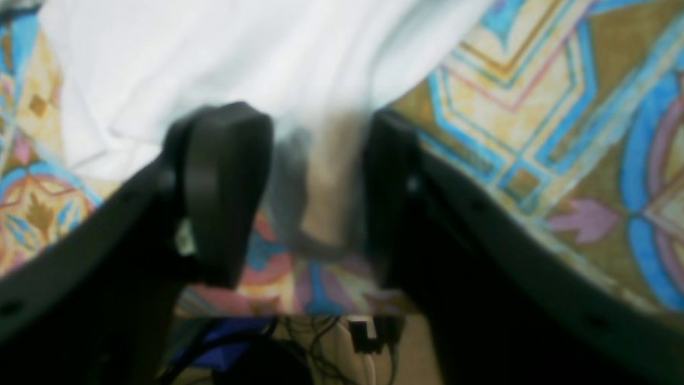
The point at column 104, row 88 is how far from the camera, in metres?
It's 0.128 metres away.
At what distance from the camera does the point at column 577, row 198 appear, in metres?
Its depth is about 0.106 metres.
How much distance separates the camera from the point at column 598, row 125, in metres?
It's 0.101 metres away.
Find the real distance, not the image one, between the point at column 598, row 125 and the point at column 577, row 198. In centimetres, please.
Roughly 1.8 centimetres.
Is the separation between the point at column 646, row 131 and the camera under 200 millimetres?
Yep
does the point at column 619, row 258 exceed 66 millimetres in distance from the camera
Yep
